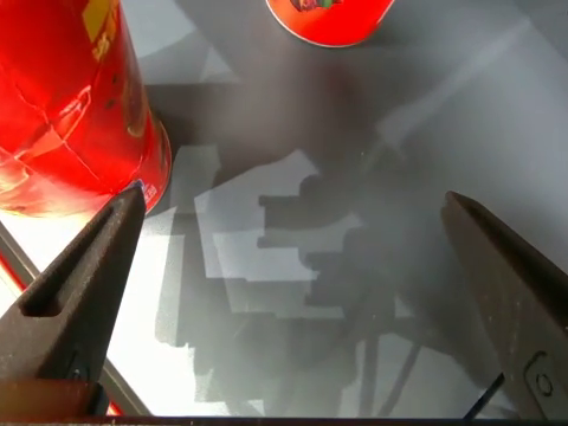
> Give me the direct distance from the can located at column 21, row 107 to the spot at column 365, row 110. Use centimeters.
17 cm
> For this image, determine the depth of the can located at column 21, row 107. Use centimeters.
7 cm
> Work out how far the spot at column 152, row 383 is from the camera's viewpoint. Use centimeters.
16 cm
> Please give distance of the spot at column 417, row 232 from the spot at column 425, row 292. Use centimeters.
3 cm
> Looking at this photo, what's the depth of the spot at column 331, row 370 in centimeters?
18 cm
